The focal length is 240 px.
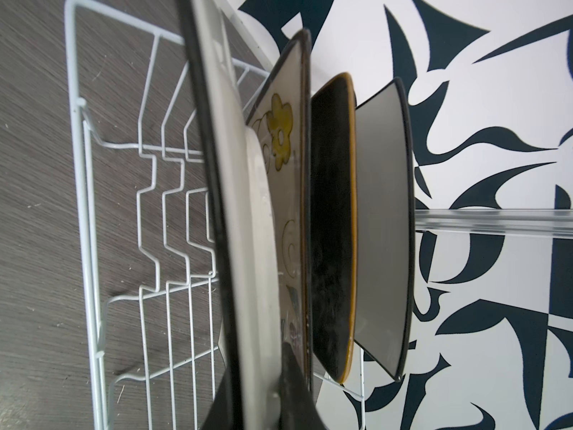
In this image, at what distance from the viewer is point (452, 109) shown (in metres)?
0.381

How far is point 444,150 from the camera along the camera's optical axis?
44.4 centimetres

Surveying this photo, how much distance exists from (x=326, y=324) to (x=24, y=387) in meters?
0.267

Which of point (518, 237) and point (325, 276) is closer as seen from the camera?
point (325, 276)

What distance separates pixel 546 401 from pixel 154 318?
0.547 meters

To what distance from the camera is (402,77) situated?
0.364m

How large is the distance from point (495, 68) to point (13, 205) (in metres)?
0.526

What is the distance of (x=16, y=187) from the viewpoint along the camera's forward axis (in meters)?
0.182

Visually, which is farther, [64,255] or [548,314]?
[548,314]

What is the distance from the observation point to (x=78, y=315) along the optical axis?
0.213 m

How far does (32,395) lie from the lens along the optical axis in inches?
7.49

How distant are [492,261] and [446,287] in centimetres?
9.0

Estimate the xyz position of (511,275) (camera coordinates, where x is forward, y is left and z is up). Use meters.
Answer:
(0.472, -0.397, -0.101)

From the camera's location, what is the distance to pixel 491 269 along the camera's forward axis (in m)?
0.491

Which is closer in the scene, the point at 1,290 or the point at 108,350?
the point at 1,290

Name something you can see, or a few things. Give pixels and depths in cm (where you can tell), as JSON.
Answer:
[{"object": "grey plate", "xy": [380, 223], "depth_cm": 21.1}, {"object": "flower plate", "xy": [282, 126]}, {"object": "brown plate", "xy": [332, 223]}, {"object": "white plate", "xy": [235, 186]}]

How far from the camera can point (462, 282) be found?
1.659 feet

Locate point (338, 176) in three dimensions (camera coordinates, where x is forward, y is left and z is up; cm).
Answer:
(16.7, -3.4, 2.4)
